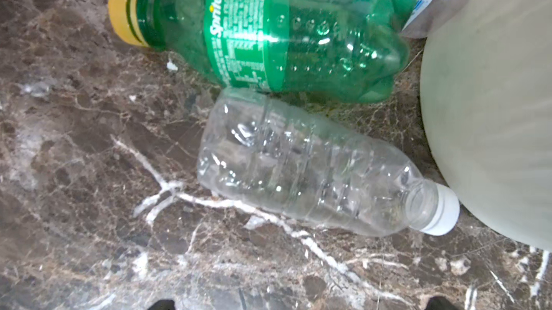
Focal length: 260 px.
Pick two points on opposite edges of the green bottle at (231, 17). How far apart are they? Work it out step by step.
Physical span ≈ 15.6 cm
Edge pixels: (108, 1), (403, 40)
Apparent span = √((403 − 108)² + (40 − 1)²) = 298 px
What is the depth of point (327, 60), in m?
0.12
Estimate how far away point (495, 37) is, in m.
0.12
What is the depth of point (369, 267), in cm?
18.4
